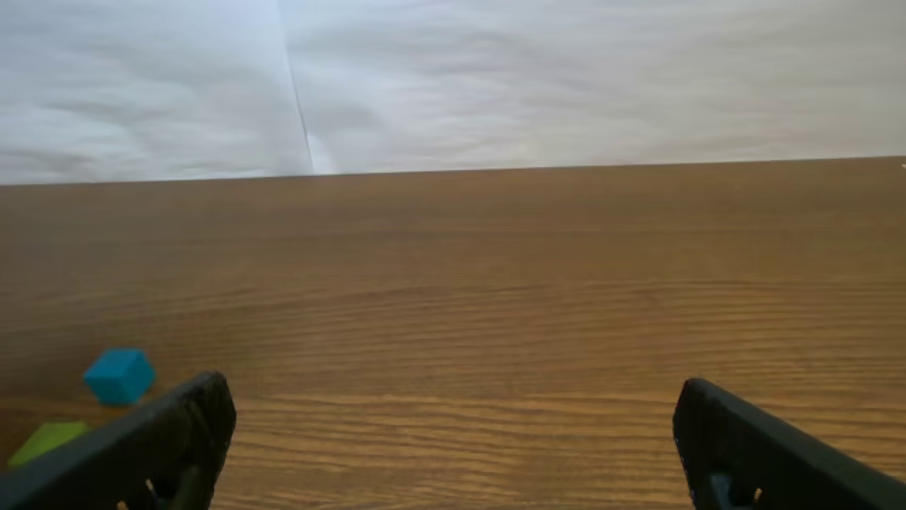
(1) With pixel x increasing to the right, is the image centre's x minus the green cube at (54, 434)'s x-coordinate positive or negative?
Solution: positive
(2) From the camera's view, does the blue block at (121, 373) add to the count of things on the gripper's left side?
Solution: yes
